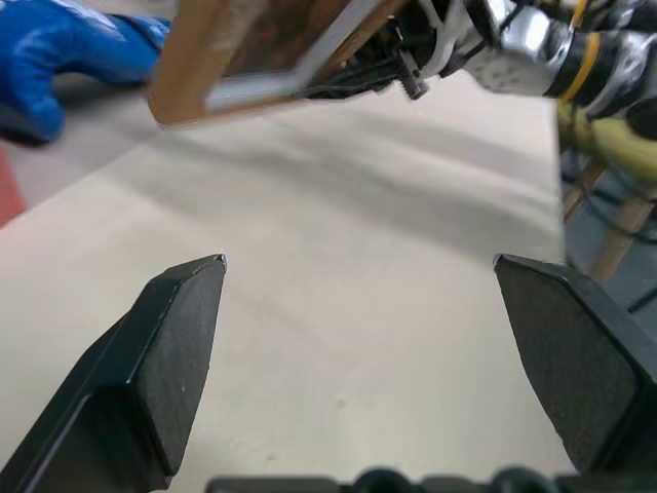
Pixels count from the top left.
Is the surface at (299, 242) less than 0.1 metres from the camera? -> no
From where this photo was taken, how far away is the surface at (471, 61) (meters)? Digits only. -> 0.315
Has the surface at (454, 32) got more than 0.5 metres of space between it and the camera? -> no
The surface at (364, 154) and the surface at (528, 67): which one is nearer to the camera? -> surface at (528, 67)
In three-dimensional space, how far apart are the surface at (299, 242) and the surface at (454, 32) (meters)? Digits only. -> 0.185
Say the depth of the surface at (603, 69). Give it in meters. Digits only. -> 0.318
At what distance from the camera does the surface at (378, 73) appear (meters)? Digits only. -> 0.288
